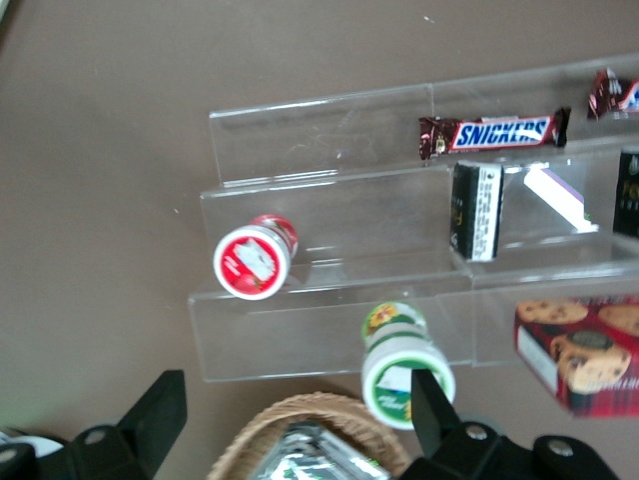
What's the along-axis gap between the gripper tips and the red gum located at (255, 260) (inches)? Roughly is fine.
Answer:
Moving straight along its axis, the tool tip reaches the level of the red gum located at (255, 260) after 5 in.
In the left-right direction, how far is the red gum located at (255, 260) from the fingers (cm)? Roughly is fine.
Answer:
Seen from the wrist camera, the red gum located at (255, 260) is offset from the fingertips by 4 cm left.
